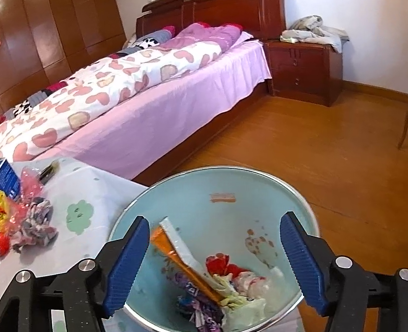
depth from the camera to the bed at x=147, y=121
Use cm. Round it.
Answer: Roughly 113 cm.
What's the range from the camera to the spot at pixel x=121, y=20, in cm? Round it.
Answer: Roughly 319 cm.
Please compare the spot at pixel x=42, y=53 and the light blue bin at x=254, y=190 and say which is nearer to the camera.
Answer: The light blue bin at x=254, y=190.
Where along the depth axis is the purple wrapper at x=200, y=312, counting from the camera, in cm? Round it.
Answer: Roughly 25 cm.
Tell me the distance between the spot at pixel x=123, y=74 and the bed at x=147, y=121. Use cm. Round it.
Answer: Roughly 31 cm.
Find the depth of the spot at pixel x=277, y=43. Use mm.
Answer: Roughly 1544 mm.
